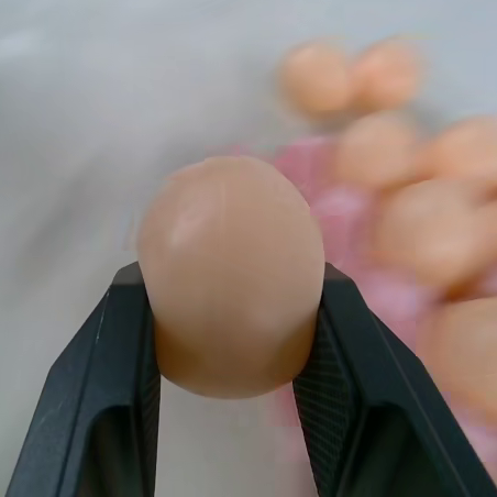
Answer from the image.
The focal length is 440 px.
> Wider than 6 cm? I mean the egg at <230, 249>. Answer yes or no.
no
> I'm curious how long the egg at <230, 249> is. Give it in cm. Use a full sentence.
Physically, the egg at <230, 249> is about 4 cm in length.
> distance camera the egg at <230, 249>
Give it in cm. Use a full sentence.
Measured from the camera, the egg at <230, 249> is 7 cm away.
